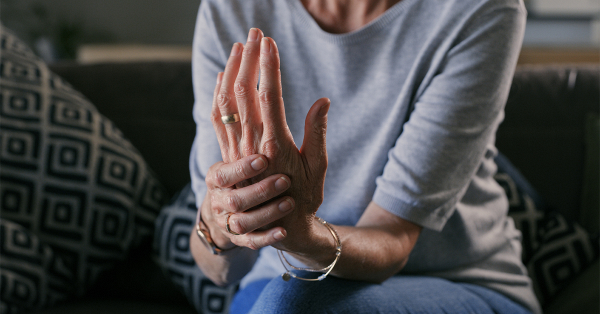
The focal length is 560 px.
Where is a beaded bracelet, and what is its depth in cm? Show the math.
Pixel: (325, 269)
Edges: (284, 280), (339, 240)
Apparent size = sqrt((339 - 284)^2 + (280 - 240)^2) = 68 px
Physical size: about 6.0 cm
Distance from the camera = focal length * physical size / apparent size = 560 * 6.0 / 68 = 49.4 cm
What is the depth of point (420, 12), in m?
0.56
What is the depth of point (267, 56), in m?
0.40
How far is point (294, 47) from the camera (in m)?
0.60
